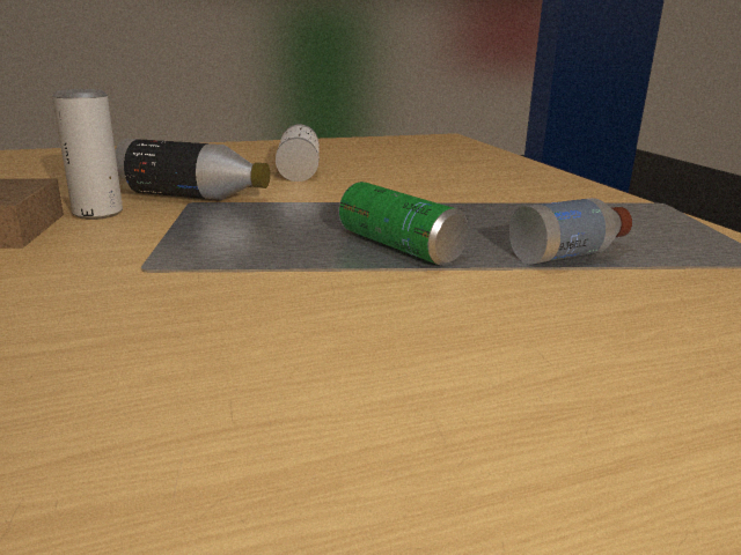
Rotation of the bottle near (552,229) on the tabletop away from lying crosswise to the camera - 26 deg
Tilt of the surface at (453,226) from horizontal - 90 deg
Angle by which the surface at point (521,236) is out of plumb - 0 deg
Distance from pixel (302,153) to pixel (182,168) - 18.4 cm
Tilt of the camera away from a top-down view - 68 deg
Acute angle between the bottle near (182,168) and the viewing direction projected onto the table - 78 deg
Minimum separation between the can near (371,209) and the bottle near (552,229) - 4.5 cm
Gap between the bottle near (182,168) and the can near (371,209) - 14.0 cm
